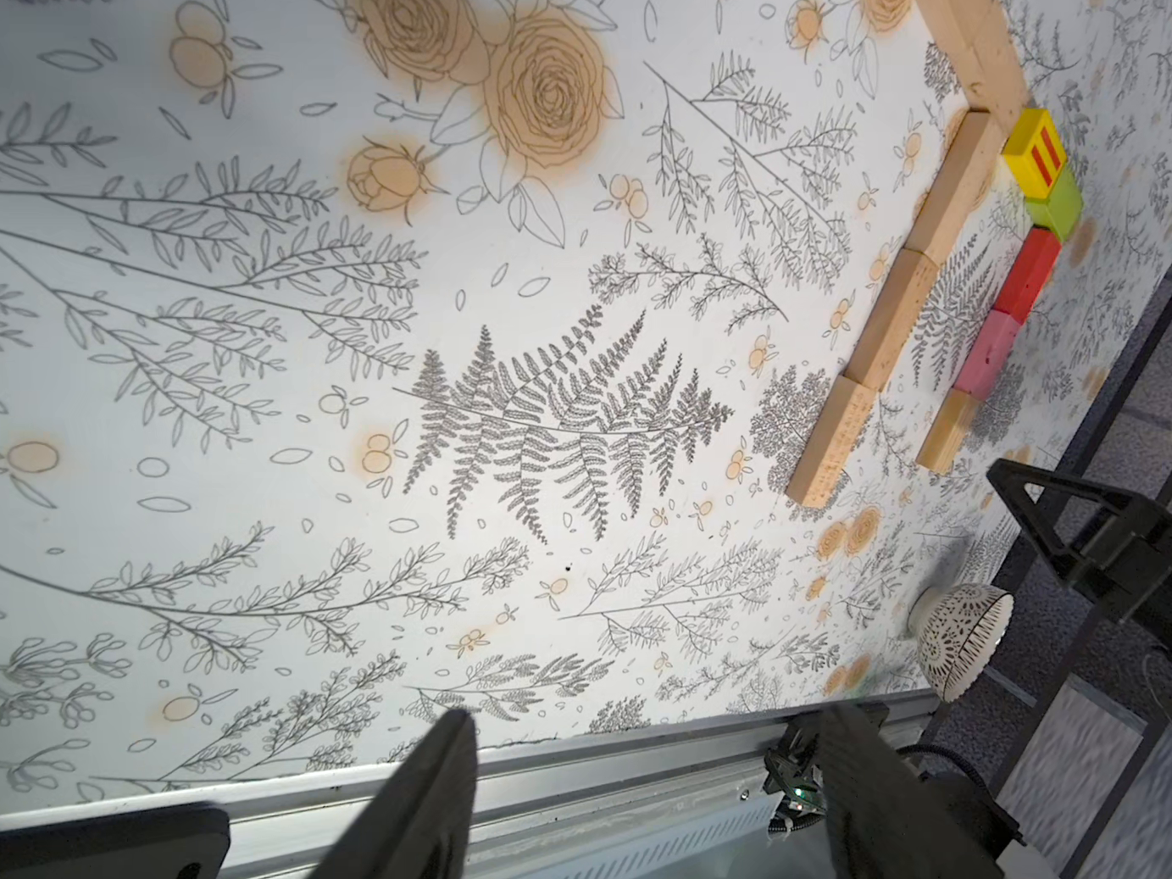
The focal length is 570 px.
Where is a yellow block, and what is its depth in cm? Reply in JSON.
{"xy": [1036, 154], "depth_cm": 34.9}
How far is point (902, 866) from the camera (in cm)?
6.8
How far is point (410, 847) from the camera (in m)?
0.069
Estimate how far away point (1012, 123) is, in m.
0.319
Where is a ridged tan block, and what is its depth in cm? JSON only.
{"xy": [850, 402], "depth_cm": 32.7}
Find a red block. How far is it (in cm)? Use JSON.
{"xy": [1031, 271], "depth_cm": 40.9}
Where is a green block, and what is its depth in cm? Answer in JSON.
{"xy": [1053, 211], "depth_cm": 39.1}
